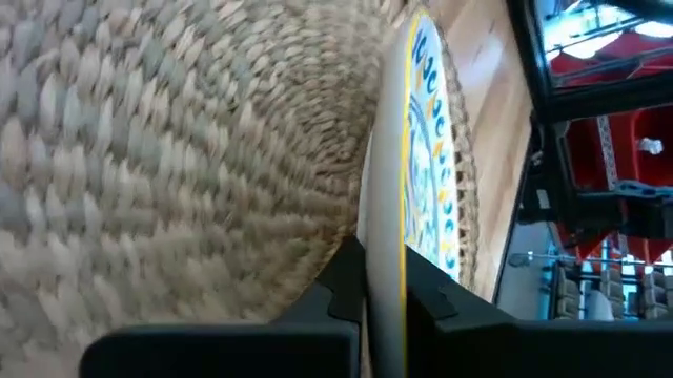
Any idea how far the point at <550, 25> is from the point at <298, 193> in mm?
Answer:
507
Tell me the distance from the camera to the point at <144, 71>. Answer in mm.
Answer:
107
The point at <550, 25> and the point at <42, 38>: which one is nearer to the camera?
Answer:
point at <42, 38>
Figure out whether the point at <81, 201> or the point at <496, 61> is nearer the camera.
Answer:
point at <81, 201>
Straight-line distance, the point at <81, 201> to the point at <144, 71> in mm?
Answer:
44
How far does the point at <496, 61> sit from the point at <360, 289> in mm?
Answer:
409
